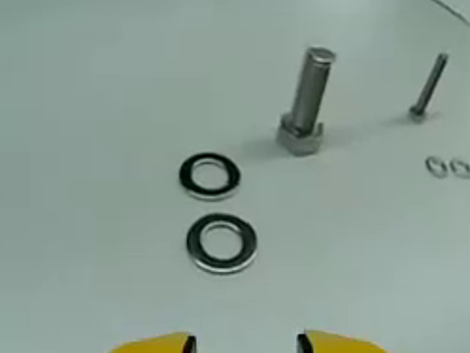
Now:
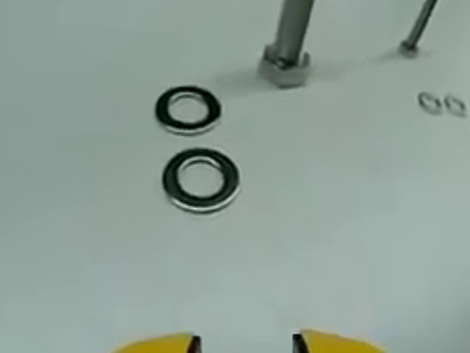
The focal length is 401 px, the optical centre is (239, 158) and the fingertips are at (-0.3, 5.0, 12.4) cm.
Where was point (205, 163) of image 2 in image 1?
[226, 228]
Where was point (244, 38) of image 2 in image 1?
[260, 104]
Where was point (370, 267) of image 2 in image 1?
[378, 323]
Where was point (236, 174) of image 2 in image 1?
[255, 238]
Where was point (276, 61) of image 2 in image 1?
[292, 130]
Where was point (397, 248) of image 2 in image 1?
[402, 305]
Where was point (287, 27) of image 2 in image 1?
[303, 98]
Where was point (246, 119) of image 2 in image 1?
[264, 186]
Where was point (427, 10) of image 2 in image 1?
[435, 76]
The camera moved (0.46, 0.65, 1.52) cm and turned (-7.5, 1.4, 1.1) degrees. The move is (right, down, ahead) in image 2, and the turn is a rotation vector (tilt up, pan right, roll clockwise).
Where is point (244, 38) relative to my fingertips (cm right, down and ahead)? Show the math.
In image 1: (260, 104)
Lens distortion: too large to triangulate
Estimated depth ~ 26.8 cm
Right of the camera ~ 0.4 cm
Down from the camera ~ -8.3 cm
From the fingertips = (right, down, depth) - fingertips = (0.4, -8.3, 26.8) - (-0.3, 5.0, 12.4) = (0.7, -13.3, 14.4) cm
If I closed now, would that point be between the fingertips? no
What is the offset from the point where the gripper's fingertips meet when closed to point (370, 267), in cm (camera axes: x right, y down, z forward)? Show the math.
In image 1: (378, 323)
Lens distortion: too large to triangulate
Estimated depth ~ 17.4 cm
Right of the camera ~ 6.1 cm
Down from the camera ~ 5.0 cm
From the fingertips = (right, down, depth) - fingertips = (6.1, 5.0, 17.4) - (-0.3, 5.0, 12.4) = (6.4, 0.0, 5.0) cm
If I closed now, would that point be between the fingertips? no
